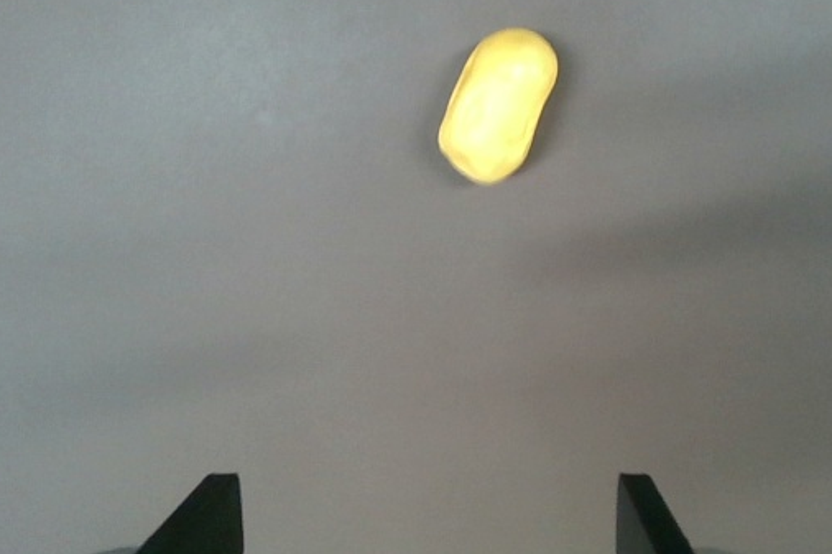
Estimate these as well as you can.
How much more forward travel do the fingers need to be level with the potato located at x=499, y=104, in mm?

228 millimeters

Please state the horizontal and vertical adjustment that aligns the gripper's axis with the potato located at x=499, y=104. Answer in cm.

Right 2.7 centimeters, up 14.4 centimeters

